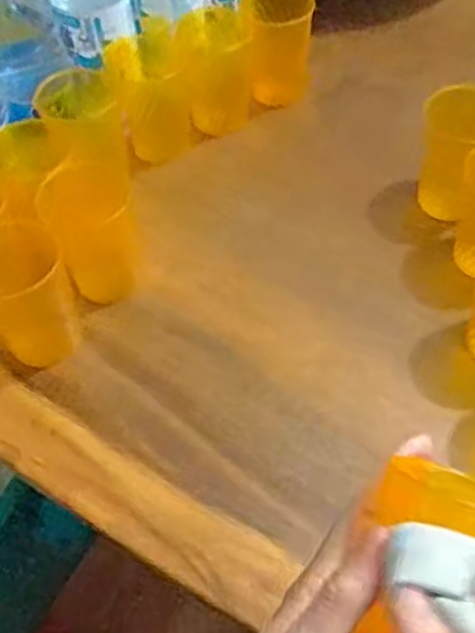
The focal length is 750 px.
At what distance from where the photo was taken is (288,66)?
0.680 meters

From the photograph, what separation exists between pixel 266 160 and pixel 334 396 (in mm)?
252

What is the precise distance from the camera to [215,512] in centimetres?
47.9

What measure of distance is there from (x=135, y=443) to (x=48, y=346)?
101 millimetres

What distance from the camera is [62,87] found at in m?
0.607

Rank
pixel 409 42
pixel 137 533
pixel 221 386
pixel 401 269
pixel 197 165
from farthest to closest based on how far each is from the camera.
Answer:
pixel 409 42 > pixel 197 165 > pixel 401 269 > pixel 221 386 > pixel 137 533

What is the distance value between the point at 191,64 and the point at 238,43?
47 mm

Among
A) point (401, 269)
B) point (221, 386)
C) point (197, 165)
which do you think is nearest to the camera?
point (221, 386)

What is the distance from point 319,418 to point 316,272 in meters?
0.142

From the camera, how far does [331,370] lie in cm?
53.2

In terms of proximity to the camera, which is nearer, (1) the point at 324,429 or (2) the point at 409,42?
(1) the point at 324,429

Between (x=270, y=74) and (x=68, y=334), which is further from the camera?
(x=270, y=74)

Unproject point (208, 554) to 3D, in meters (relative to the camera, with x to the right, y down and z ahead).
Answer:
(-0.016, 0.143, 0.465)

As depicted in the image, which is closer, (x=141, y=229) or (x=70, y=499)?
(x=70, y=499)

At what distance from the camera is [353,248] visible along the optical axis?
2.006 feet

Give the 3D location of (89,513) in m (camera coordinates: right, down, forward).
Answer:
(-0.090, 0.121, 0.479)

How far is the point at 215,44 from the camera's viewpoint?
0.660 m

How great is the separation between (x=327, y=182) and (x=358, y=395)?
22.1 centimetres

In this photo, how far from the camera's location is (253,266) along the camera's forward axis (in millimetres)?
606

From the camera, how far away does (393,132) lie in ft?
2.242

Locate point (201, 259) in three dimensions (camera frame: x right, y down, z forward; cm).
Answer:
(-2.8, -4.6, 60.8)

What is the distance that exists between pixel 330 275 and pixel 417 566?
35.4cm

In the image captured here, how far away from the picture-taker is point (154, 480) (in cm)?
49.1
